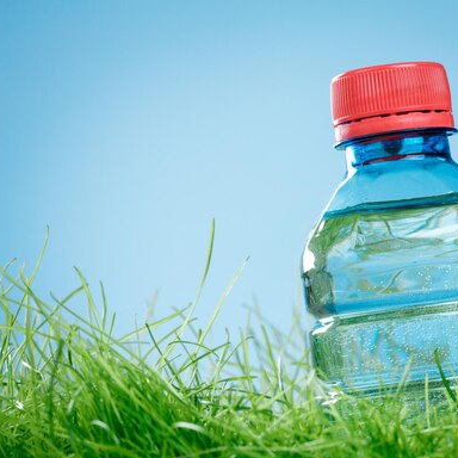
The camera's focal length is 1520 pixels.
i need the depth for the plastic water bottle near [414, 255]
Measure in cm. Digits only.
41
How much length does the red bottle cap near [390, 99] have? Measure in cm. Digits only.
3
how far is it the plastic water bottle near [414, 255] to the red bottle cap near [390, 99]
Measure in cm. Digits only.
5
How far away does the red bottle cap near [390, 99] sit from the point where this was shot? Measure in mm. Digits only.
377
